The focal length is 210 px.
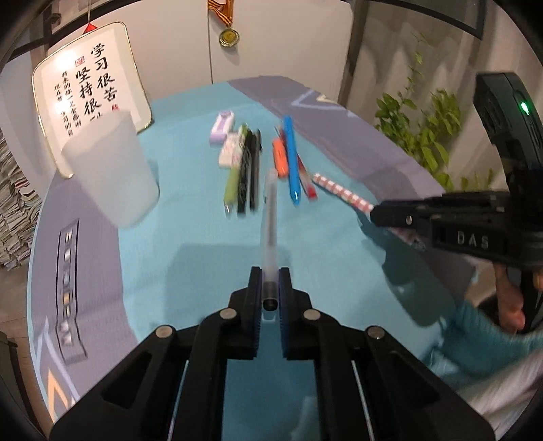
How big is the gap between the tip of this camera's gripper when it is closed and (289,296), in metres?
0.042

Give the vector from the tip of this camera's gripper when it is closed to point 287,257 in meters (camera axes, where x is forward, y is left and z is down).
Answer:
(0.032, -0.012, -0.007)

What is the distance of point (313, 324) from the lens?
0.069 m

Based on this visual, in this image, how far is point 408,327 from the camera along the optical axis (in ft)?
0.413

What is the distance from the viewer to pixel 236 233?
173 mm

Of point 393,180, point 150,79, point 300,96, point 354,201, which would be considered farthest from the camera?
point 150,79

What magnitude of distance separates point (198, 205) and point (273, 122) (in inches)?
7.13

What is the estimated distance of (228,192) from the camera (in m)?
0.190

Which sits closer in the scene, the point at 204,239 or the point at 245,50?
the point at 204,239

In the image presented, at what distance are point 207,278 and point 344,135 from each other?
269mm

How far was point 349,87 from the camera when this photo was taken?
753 millimetres

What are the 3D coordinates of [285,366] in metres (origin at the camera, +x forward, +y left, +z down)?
(0.113, -0.008, 0.095)

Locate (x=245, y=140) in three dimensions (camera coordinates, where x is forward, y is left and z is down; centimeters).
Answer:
(23.4, 3.2, -9.7)

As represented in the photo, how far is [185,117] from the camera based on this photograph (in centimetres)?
29.7

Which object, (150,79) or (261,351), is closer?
(261,351)

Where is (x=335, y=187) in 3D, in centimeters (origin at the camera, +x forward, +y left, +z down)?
(19.5, -6.1, -3.3)

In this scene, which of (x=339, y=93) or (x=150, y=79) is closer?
(x=150, y=79)

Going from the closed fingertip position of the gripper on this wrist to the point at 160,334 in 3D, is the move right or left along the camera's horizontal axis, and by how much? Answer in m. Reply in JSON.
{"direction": "left", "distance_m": 0.040}

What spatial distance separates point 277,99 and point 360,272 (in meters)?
0.335

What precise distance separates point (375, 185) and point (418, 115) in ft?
1.934

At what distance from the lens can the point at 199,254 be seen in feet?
0.522

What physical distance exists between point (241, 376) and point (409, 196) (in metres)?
0.250

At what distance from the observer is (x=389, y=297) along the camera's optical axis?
0.468ft

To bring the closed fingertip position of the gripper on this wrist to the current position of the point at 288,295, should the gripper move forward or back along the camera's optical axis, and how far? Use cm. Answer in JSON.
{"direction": "back", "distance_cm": 4.1}

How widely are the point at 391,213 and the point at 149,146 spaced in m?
0.306

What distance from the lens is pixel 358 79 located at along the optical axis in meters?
0.709

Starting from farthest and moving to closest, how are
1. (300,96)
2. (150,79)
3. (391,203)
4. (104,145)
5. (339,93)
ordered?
(339,93) → (150,79) → (300,96) → (391,203) → (104,145)
